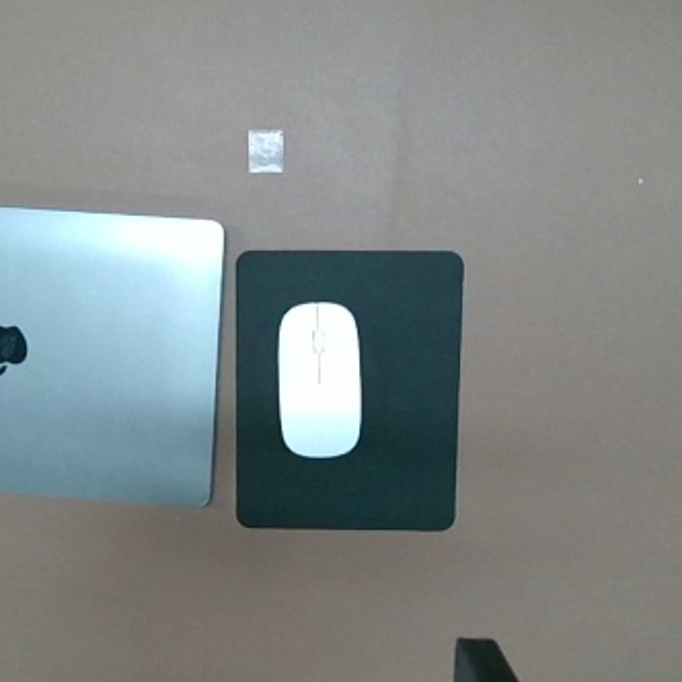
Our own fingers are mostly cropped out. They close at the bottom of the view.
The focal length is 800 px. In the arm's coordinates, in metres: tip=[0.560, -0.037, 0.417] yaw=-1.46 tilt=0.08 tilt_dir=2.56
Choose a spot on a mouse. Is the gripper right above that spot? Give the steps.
Mouse: at (317, 331)
Going straight down, the gripper lands at: (287, 354)
Offset right in the image ≈ 0.022 m
Offset up in the image ≈ 0.016 m
Image right, in the arm's axes = (cos(yaw), sin(yaw)) = (cos(-1.46), sin(-1.46)) = (0.111, -0.994)
Image up, in the arm's axes = (-sin(yaw), cos(yaw)) = (0.994, 0.111)
Move = offset right · image right + offset up · image up = 0.022 · (0.111, -0.994) + 0.016 · (0.994, 0.111) = (0.018, -0.020) m
Target = tip + move = (0.560, -0.037) + (0.018, -0.020) = (0.578, -0.057) m
Distance to move = √(0.018² + (-0.020)²) = 0.027 m
Lined up (within 0.02 m)? 0.027 ≥ 0.02, so no
